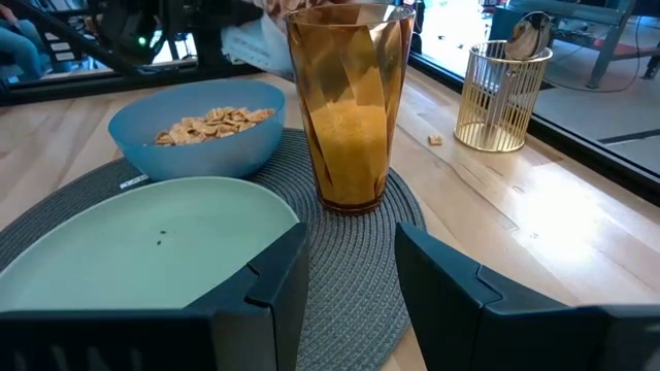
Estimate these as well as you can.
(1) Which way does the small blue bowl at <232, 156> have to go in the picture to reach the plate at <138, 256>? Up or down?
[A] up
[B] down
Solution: B
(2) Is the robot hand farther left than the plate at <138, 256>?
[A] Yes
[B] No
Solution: B
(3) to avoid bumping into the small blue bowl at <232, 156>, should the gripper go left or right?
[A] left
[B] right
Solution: B
